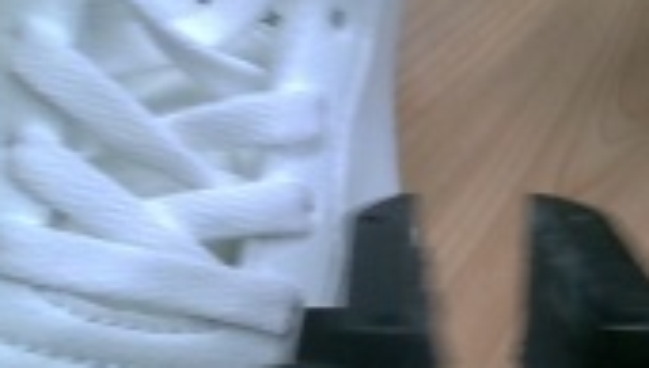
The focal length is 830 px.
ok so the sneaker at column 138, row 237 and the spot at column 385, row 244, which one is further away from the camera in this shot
the sneaker at column 138, row 237
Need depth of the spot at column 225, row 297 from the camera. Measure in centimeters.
13 centimeters
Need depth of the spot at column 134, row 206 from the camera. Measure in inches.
5 inches
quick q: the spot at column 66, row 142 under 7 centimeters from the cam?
no
